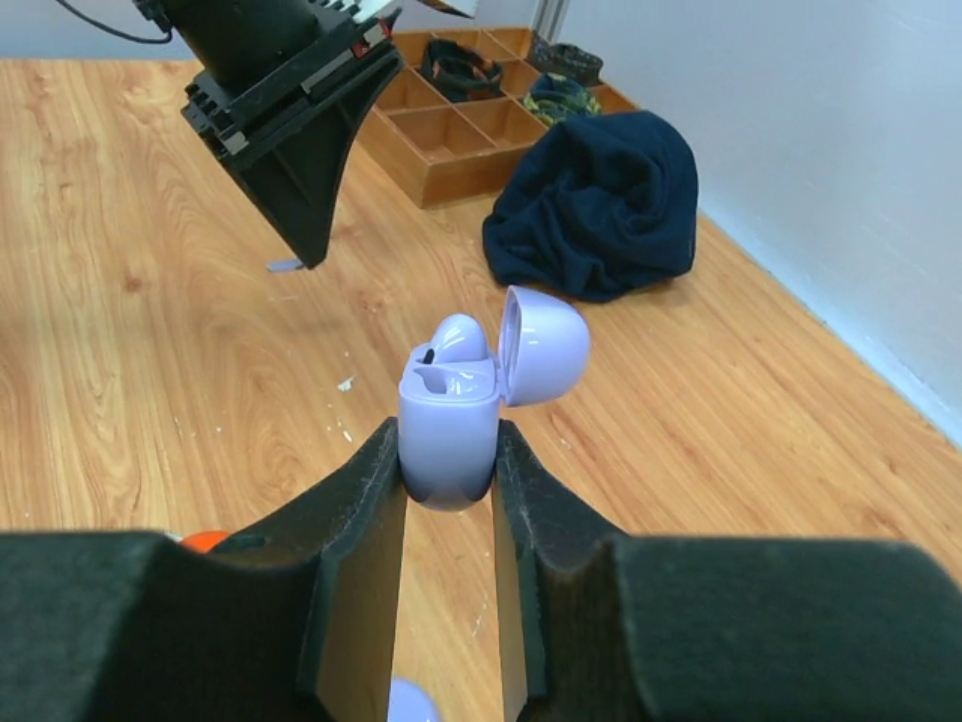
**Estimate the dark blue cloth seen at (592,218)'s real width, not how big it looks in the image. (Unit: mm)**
181 mm

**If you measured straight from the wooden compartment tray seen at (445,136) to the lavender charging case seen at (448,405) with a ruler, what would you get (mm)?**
The distance is about 577 mm.

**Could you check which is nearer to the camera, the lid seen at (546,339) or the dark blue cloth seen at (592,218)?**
That's the lid.

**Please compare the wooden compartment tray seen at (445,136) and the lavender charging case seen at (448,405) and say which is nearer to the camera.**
It looks like the lavender charging case is nearer.

